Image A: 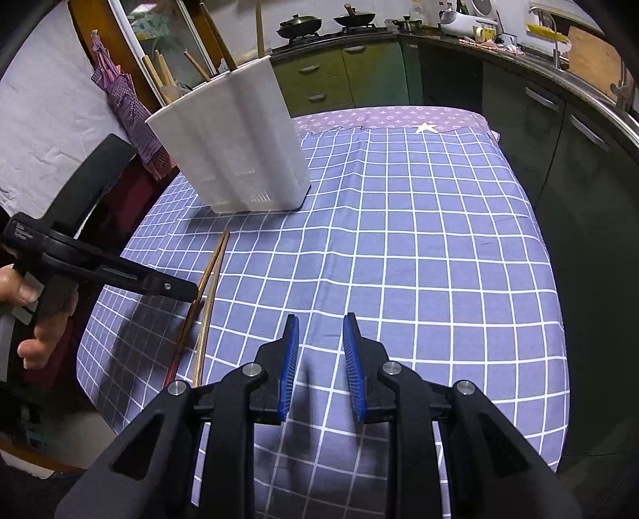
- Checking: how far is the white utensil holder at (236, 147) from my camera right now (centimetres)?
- 19.7 centimeters
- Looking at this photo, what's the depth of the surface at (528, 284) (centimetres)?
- 14.3 centimeters
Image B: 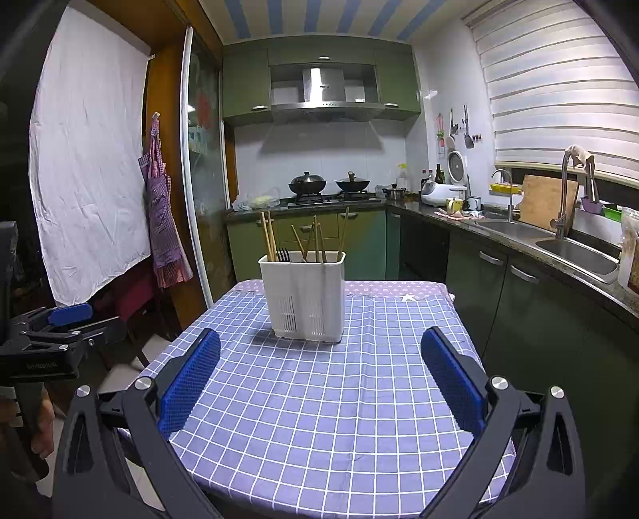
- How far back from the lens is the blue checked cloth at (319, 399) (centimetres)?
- 31.4 centimeters
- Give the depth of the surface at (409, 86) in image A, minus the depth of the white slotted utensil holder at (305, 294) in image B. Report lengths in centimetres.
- 84.3 centimeters
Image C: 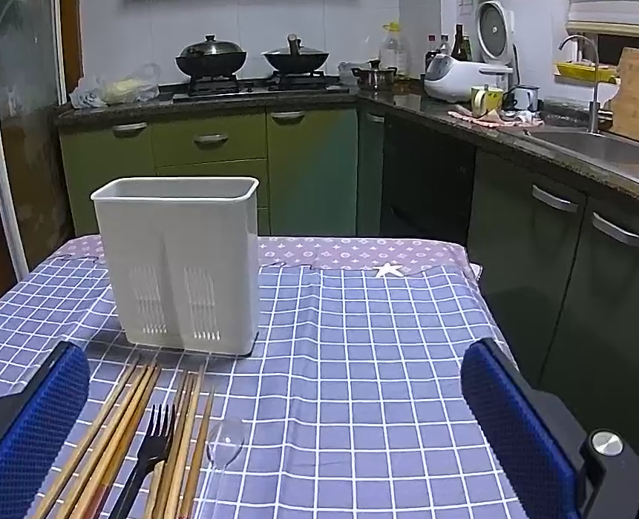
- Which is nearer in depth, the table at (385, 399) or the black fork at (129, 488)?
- the black fork
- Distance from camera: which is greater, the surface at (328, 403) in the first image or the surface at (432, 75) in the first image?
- the surface at (432, 75) in the first image
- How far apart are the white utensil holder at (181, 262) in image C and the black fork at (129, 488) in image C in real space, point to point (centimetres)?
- 19.4 centimeters
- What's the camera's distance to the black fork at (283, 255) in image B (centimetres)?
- 46.1 centimeters
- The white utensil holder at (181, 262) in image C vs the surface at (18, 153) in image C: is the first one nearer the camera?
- yes
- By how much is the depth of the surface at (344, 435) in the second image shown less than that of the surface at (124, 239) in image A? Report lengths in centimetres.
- 84.8 centimeters
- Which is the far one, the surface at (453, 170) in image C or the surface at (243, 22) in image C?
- the surface at (243, 22) in image C
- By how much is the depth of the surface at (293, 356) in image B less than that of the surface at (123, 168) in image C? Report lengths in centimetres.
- 132.6 centimeters
